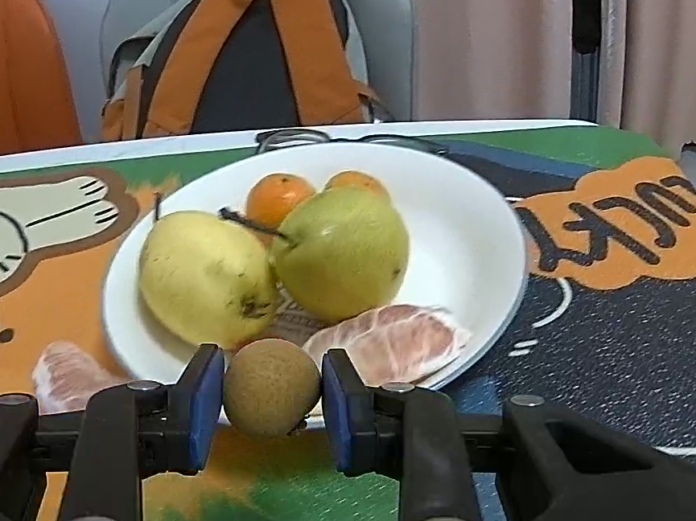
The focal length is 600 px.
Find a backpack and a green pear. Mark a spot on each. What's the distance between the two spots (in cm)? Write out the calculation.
Backpack: at (246, 56), depth: about 70.8 cm
Green pear: at (340, 252), depth: about 23.9 cm
Difference across the image: about 21.5 cm
Depth difference = 70.8 - 23.9 = 46.9 cm
Total distance = sqrt(difference across the image^2 + depth difference^2) = sqrt(21.5^2 + 46.9^2) = 51.6 cm
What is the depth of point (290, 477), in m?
0.23
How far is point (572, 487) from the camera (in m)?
0.06
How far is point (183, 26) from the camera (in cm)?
76.0
